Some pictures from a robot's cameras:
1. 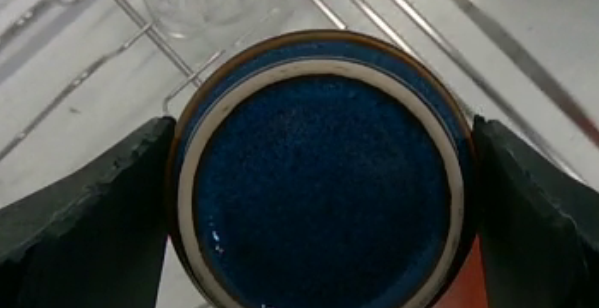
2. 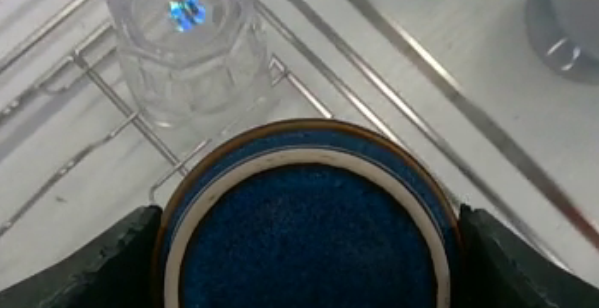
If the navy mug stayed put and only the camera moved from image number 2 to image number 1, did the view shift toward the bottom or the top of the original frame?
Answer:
The bottom.
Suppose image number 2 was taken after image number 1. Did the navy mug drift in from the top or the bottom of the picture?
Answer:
The top.
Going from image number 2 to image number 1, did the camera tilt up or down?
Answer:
Down.
